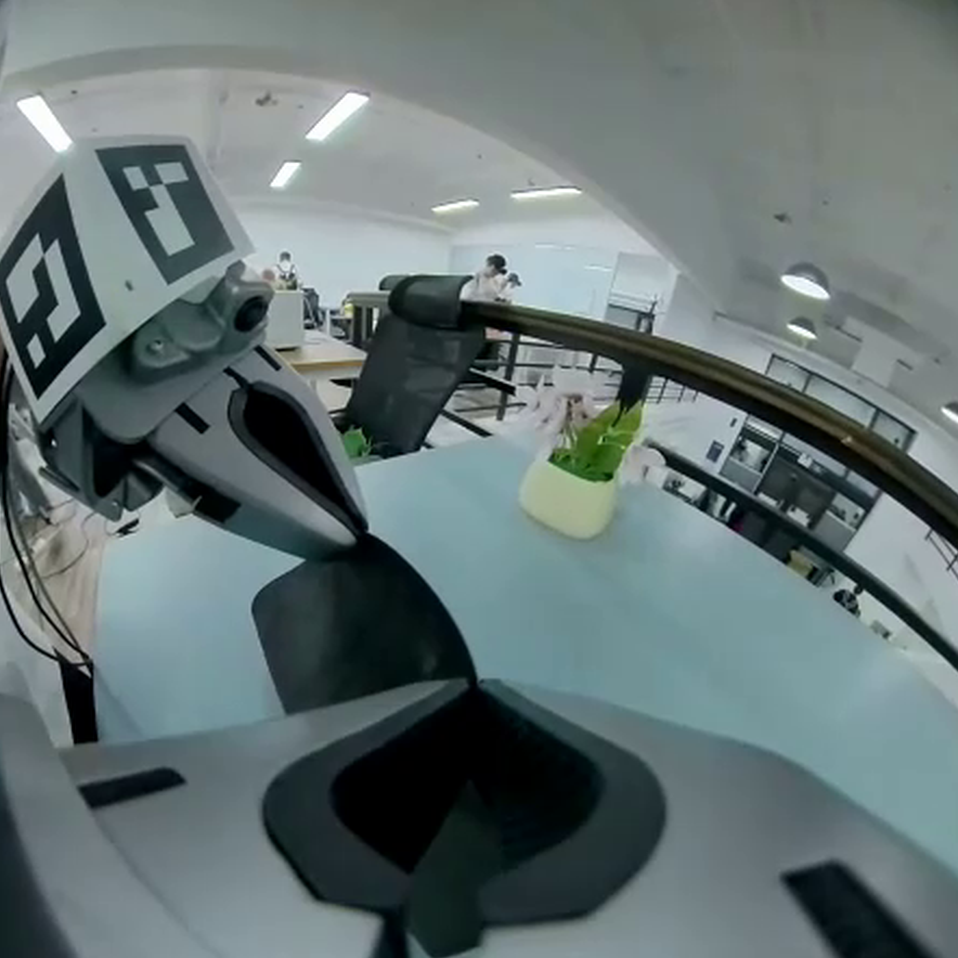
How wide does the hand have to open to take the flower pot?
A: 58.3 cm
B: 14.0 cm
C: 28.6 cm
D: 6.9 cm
D
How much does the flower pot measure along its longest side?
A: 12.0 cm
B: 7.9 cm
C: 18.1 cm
A
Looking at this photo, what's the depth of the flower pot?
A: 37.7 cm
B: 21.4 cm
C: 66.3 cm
A
